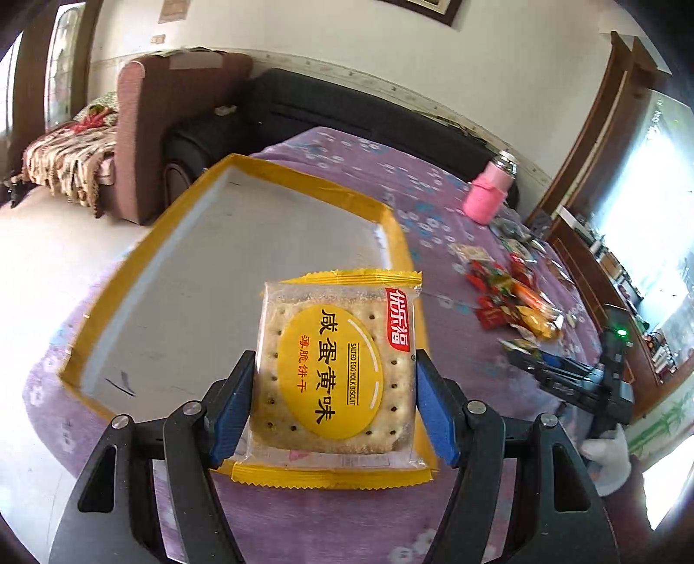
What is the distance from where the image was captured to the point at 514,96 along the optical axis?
100.8 centimetres

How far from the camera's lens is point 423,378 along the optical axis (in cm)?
9.5

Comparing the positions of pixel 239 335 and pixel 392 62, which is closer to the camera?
pixel 239 335

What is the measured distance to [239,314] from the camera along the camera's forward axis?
0.553ft

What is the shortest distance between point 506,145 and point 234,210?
5.574ft

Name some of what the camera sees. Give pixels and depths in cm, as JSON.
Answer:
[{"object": "brittle biscuit packet", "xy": [336, 369], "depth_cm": 10.0}]

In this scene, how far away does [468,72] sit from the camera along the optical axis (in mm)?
1006

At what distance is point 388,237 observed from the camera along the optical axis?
275 millimetres

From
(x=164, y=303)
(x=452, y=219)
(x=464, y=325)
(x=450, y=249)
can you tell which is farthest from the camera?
(x=452, y=219)

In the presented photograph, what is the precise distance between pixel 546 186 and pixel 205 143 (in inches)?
76.41

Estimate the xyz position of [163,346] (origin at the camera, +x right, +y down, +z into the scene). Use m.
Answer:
(-0.100, 0.036, 0.130)

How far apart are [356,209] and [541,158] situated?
173.9 cm

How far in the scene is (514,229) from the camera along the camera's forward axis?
0.485 metres

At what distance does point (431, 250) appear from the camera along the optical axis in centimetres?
32.4

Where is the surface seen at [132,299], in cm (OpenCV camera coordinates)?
(-12.5, 0.9, 13.2)

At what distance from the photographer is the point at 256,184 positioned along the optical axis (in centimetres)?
26.7

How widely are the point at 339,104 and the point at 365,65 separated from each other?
33.4 cm

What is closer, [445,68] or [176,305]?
[176,305]
